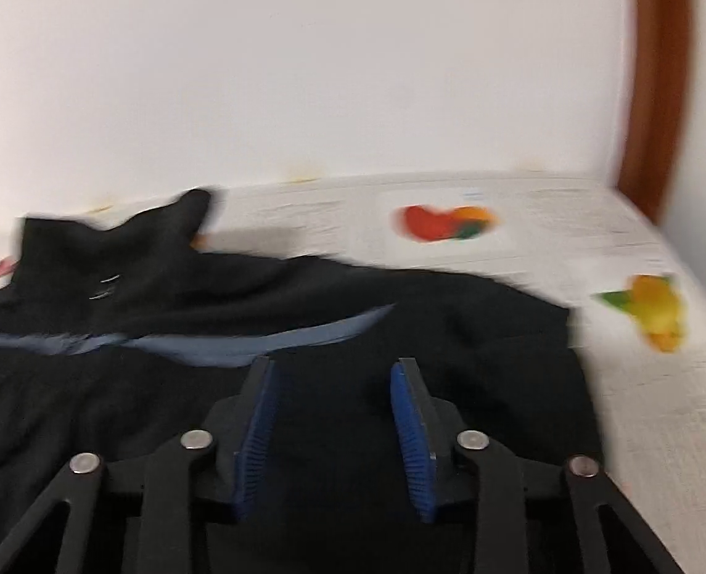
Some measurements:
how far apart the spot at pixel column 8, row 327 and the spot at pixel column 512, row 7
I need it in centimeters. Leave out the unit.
50.6
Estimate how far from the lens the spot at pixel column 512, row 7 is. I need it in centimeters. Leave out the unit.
25.8
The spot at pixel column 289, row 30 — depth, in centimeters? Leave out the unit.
27.4
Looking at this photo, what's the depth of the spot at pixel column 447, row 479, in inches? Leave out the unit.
2.8
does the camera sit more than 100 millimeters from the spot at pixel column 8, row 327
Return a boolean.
true
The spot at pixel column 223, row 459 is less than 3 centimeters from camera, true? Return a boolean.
false
